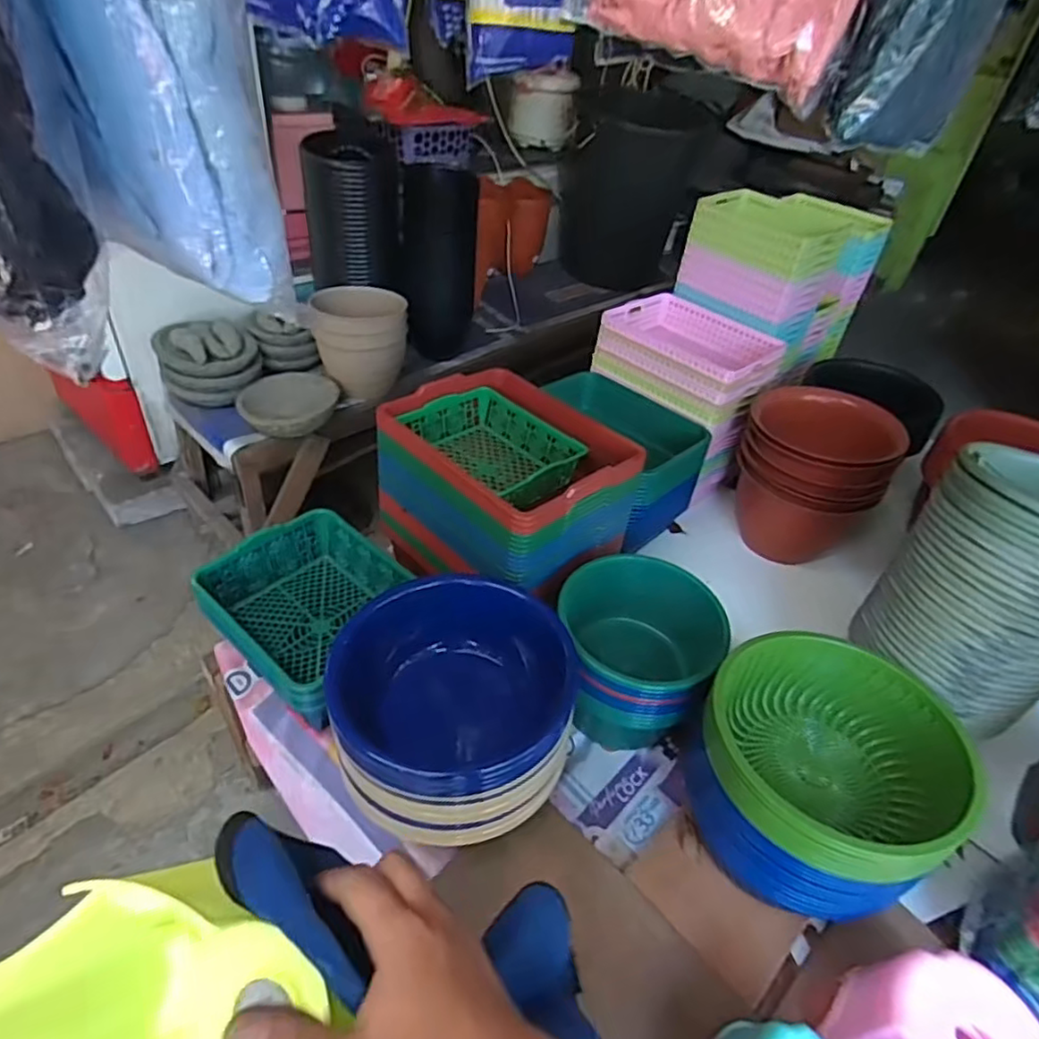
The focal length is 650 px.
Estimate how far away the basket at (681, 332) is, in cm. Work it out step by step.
Opposite edges: (626, 303), (777, 367)
True span ≈ 35.2 cm
Span in the image = sqrt((777 - 626)^2 + (367 - 303)^2) = 164 px
Depth = focal length * true span / span in the image = 650 * 35.2 / 164 = 139.5 cm
